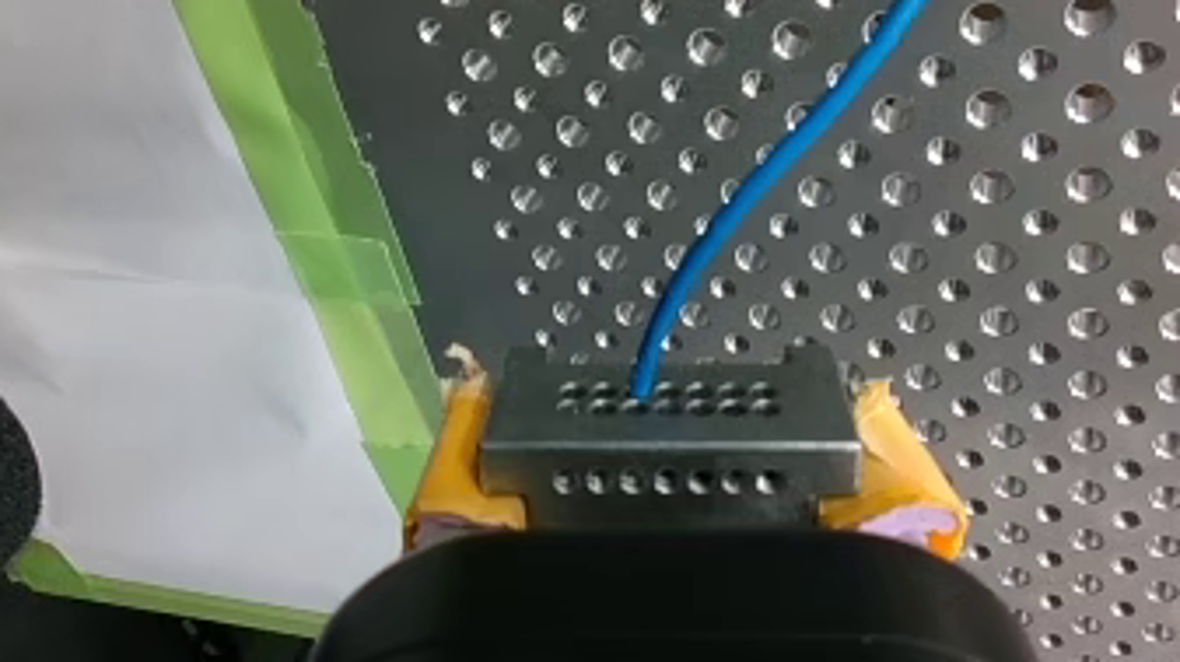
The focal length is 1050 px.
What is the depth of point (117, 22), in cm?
30.0
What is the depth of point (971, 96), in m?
0.230
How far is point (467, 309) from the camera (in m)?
0.323
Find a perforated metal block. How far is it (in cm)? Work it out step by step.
Pixel: (719, 457)
Edge pixels: (484, 437), (856, 437)
Apparent span = 856 - 484 = 372 px
True span ≈ 3.9 cm
Distance = focal length × true span / apparent span = 1050 × 3.9 / 372 = 11.0 cm
